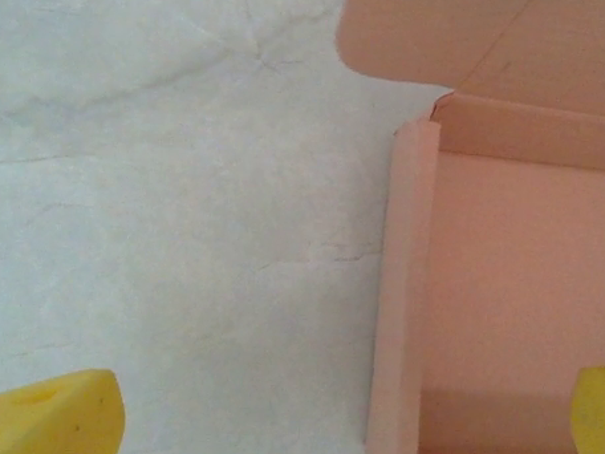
Question: Is the gripper currently left of the box located at (580, 203)? Yes or no?
Answer: yes

Question: If the gripper were moved 8 cm forward, would its fingertips stop short of the box located at (580, 203)? Yes or no?
Answer: yes

